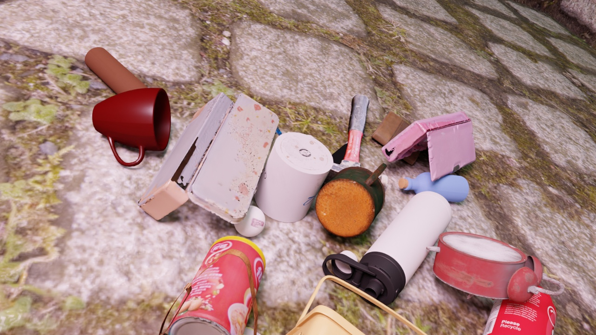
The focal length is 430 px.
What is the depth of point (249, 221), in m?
0.530
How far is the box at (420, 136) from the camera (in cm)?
78.4
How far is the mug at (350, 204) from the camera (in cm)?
59.2
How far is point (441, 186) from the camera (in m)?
0.726
